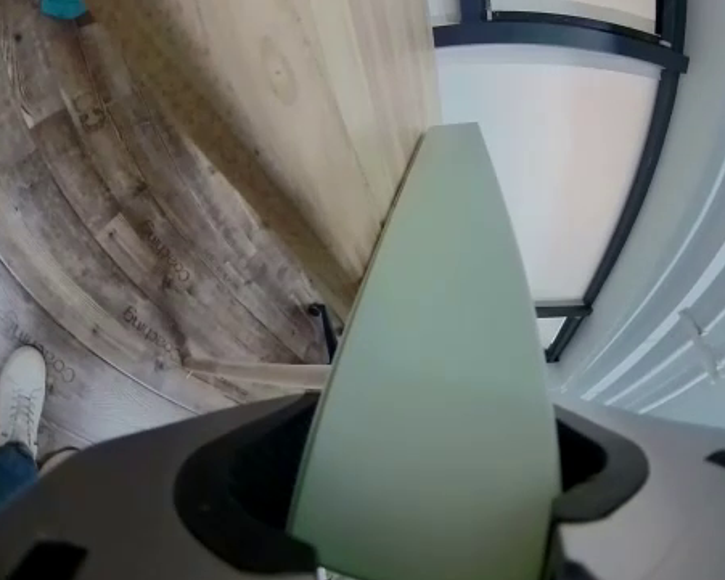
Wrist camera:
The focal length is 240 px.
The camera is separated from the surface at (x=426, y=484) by 6.1cm.
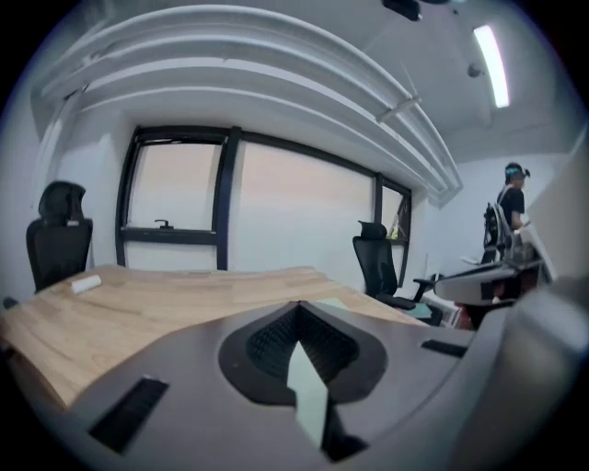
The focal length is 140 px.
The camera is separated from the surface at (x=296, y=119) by 79.7cm.
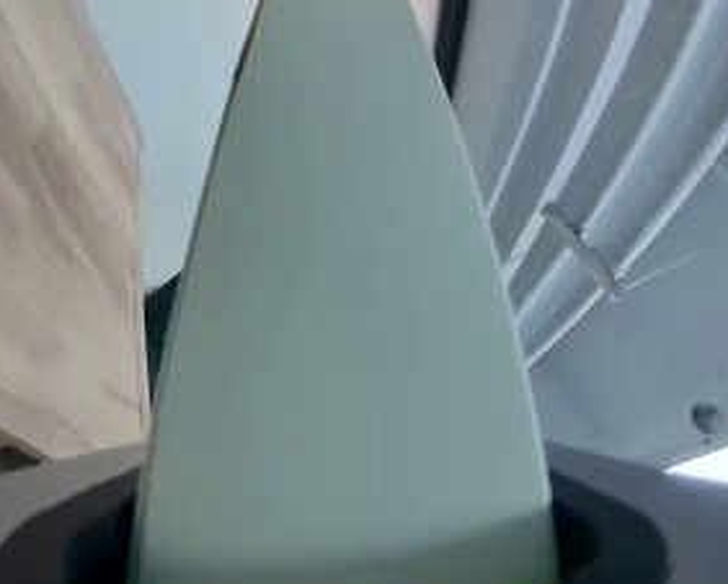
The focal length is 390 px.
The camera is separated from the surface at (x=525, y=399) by 8.4cm.
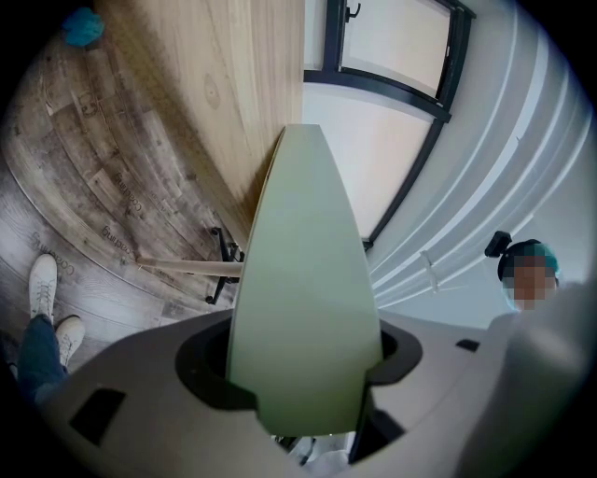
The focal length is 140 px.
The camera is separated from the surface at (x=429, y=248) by 100.6cm.
